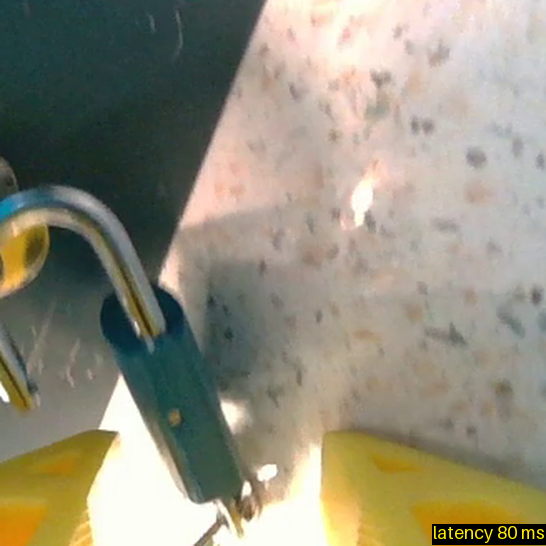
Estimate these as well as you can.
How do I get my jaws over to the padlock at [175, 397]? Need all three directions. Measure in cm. left 0.6, up 1.2 and forward 0.0
